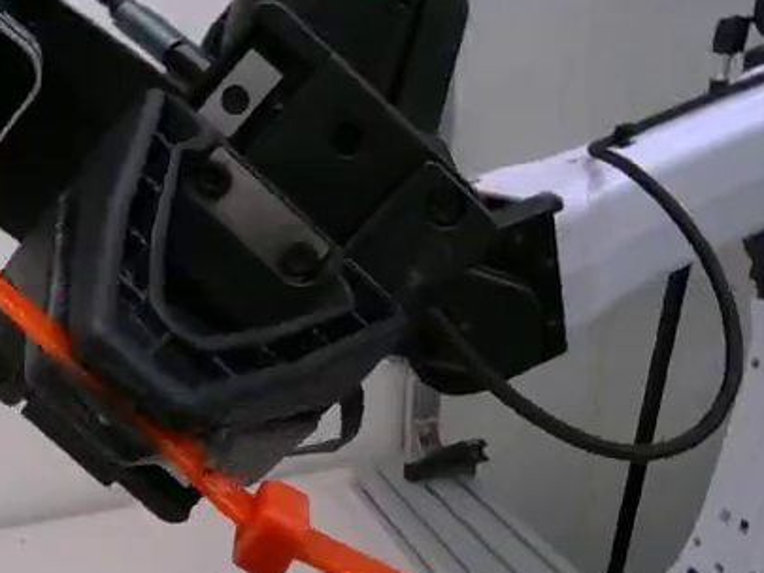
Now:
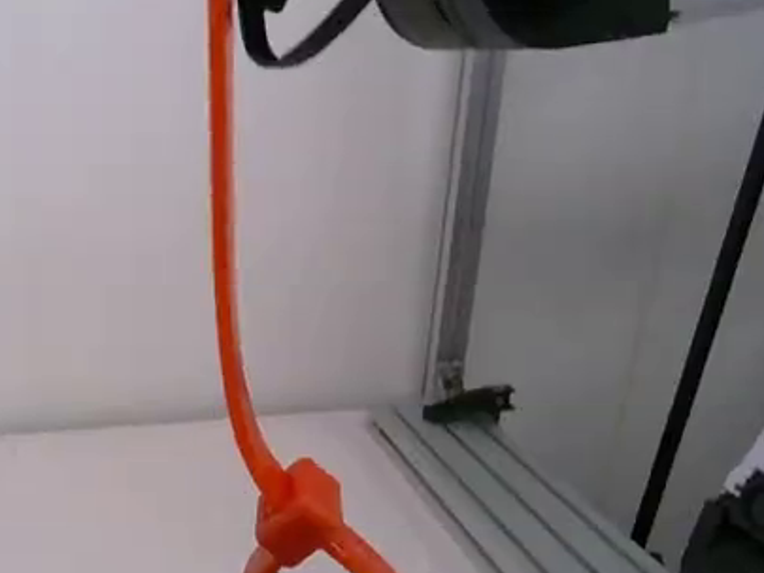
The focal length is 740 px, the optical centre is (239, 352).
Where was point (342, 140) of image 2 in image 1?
hidden
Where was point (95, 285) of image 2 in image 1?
hidden
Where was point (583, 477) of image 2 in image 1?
[562, 506]
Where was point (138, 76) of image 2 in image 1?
hidden
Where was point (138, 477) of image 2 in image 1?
[142, 560]
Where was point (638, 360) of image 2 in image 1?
[603, 393]
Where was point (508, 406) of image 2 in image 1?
[483, 458]
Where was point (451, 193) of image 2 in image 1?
hidden
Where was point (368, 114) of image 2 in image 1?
hidden
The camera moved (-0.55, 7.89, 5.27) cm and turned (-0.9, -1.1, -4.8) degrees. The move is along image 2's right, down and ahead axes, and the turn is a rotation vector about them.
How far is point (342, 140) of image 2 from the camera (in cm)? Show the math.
Match in image 1: hidden, so can't triangulate
Estimated depth ≈ 81.6 cm
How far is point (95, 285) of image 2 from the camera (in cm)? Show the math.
Match in image 1: hidden, so can't triangulate
Estimated depth ≈ 82.0 cm
